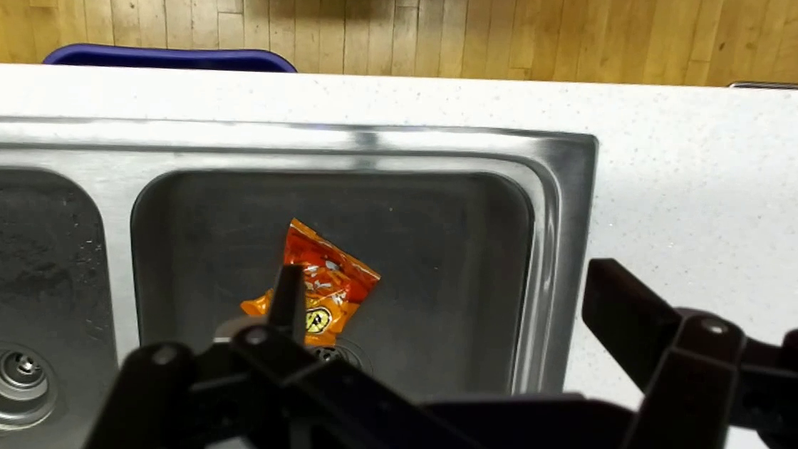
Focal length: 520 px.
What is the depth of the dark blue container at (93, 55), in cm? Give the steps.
Actual size ≈ 32.6 cm
Edge pixels: (50, 53), (288, 61)
Apparent size = √((288 - 50)² + (61 - 53)²) = 238 px
Distance from the camera = focal length · actual size / apparent size = 520 · 32.6 / 238 = 71.2 cm
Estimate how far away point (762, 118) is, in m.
0.463
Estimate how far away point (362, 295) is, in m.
0.609
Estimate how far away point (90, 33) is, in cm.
120.3
